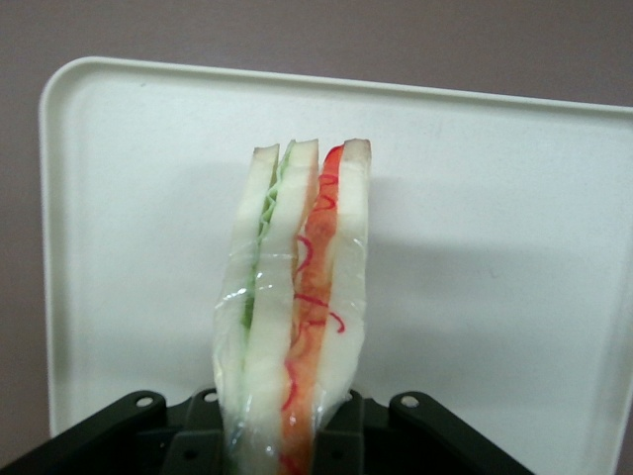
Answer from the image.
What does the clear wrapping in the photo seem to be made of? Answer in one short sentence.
It seems to be made of thin, transparent plastic.

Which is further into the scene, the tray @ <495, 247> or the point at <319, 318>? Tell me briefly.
The tray @ <495, 247> is the more distant one.

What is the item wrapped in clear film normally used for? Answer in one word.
Eating

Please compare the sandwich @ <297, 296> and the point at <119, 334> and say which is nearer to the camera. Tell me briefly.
That's the sandwich @ <297, 296>.

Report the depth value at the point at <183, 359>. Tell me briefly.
Roughly 25.0 cm from the viewpoint.

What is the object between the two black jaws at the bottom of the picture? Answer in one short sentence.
It is a wrapped sandwich.

